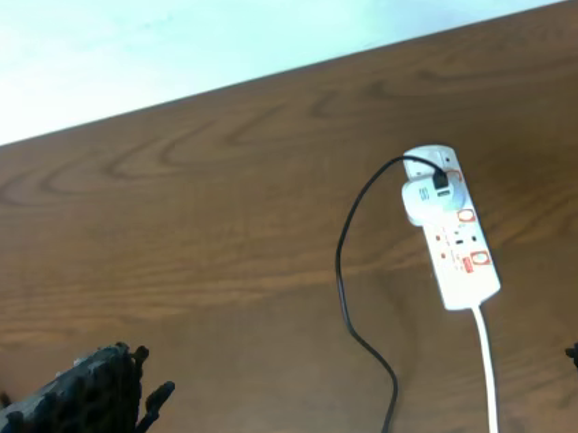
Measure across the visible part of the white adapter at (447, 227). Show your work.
Physical size: about 21.0 cm
Edges: (419, 148), (475, 306)
Size in pixels = sqrt((475 - 419)^2 + (306 - 148)^2) = 168 px
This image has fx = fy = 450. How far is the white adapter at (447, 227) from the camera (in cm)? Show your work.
Distance = focal length * physical size / size in pixels = 450 * 21.0 / 168 = 56.2 cm
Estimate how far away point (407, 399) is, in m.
0.480
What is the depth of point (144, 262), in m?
0.606
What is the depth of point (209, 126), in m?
0.685
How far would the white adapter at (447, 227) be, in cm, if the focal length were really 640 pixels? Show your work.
Distance = focal length * physical size / size in pixels = 640 * 21.0 / 168 = 80.0 cm
